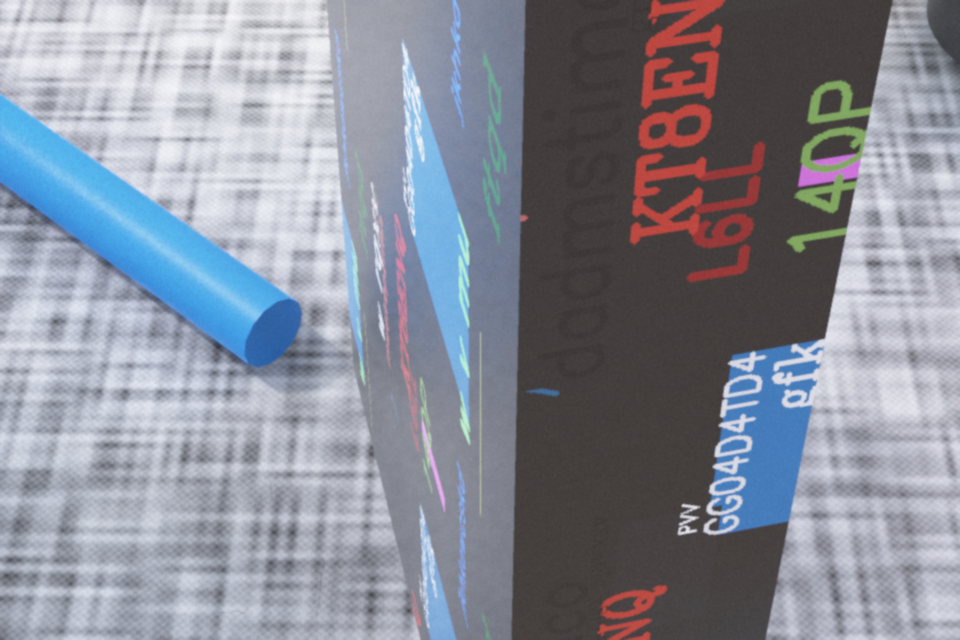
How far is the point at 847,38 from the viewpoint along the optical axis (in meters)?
0.260

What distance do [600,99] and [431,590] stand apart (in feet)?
0.790

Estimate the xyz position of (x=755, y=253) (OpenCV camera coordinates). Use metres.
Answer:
(0.042, -0.010, 0.288)

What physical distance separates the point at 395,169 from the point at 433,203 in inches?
2.00

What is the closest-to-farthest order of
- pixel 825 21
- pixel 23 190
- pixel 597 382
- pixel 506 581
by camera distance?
pixel 825 21, pixel 597 382, pixel 506 581, pixel 23 190

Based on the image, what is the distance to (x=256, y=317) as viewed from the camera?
0.579 meters

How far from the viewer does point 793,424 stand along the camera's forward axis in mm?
322

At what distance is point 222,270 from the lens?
59.2 centimetres

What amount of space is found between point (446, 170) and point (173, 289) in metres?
0.278

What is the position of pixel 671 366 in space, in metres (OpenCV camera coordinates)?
(0.031, 0.008, 0.303)

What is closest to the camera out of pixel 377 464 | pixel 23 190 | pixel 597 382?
pixel 597 382

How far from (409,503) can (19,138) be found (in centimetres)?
22.5

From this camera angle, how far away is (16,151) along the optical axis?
0.633 m

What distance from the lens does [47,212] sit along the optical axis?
63.0cm

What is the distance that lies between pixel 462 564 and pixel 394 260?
7.5 cm

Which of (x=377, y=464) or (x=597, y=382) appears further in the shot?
(x=377, y=464)

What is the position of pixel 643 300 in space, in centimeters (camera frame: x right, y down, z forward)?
(2.5, -0.3, 29.0)

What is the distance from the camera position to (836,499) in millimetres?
562

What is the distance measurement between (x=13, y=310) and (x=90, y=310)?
2.5 cm

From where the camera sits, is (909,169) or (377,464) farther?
(909,169)

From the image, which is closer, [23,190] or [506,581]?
[506,581]

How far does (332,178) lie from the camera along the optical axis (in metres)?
0.658

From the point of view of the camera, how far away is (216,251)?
60.0cm
